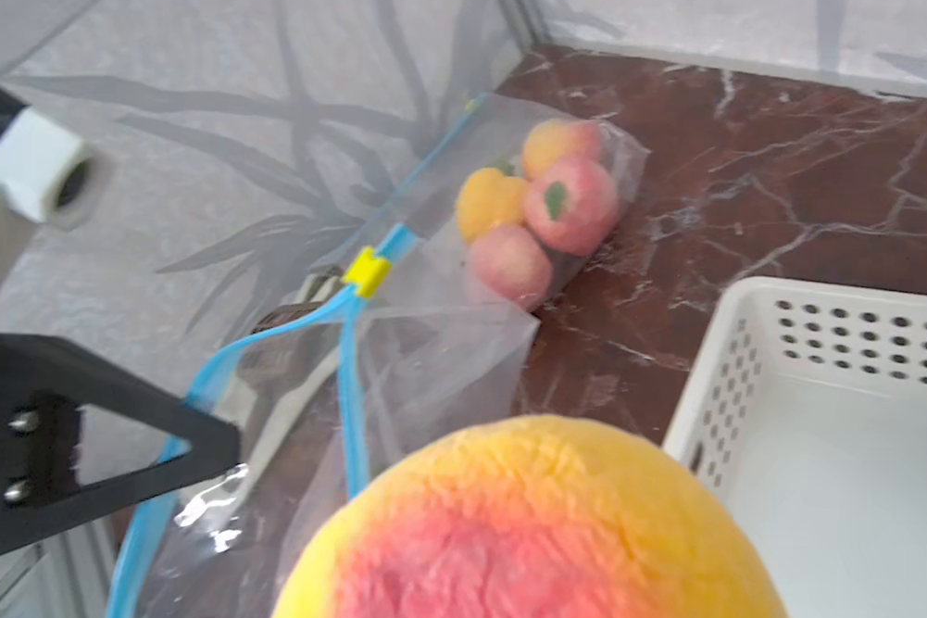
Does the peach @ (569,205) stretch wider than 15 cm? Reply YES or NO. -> NO
